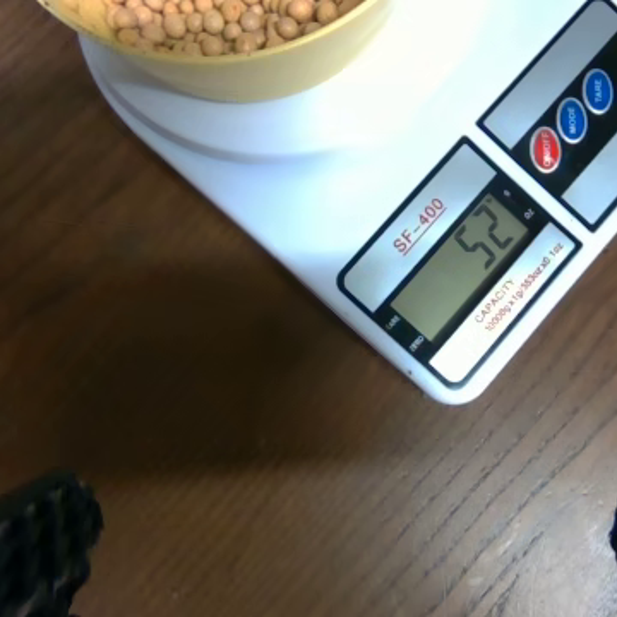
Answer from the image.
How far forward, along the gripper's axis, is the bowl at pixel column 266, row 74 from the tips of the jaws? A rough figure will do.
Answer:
4 in.
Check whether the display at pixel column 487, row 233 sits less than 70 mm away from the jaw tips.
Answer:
No.
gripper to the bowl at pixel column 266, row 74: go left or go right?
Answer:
Left.
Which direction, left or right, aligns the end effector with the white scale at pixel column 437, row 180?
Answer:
Right.
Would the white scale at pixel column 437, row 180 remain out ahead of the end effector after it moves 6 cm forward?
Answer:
Yes.
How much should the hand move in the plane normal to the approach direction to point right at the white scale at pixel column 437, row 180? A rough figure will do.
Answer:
Right by 1 in, up by 1 in.
